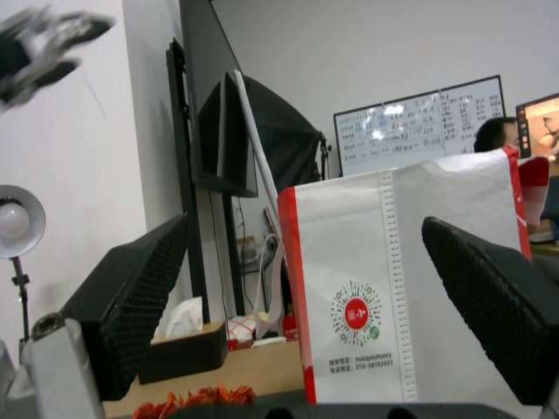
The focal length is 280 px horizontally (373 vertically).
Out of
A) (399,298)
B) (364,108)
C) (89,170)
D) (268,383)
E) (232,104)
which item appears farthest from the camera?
(364,108)

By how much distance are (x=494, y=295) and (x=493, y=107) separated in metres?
3.115

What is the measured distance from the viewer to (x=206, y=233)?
122.6cm

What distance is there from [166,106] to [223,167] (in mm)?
305

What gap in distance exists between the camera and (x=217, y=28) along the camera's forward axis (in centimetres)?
108.6

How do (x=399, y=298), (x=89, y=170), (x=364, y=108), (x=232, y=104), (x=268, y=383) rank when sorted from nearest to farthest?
(x=399, y=298)
(x=268, y=383)
(x=89, y=170)
(x=232, y=104)
(x=364, y=108)

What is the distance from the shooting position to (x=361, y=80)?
106.66 inches

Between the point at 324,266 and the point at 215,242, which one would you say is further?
the point at 215,242

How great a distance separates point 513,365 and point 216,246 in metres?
1.319

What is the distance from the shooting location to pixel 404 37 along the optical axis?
2.684m

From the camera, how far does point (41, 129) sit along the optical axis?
0.884 m

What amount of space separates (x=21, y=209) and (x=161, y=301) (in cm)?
73.6

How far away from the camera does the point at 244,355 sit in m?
0.813

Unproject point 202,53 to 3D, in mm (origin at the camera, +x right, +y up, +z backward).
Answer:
(-250, 377, -889)

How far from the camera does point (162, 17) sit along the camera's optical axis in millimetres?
1115

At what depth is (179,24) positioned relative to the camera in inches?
49.95

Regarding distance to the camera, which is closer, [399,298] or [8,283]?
[399,298]

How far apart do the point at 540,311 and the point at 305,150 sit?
4.551 feet

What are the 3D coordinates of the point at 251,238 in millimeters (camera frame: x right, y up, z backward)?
(-286, -196, -2659)

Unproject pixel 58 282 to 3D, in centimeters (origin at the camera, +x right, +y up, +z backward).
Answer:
(-70.6, -16.9, -87.9)

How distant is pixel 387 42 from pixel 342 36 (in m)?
0.430

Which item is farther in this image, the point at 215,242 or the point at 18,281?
the point at 215,242

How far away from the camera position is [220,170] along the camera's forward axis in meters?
0.965
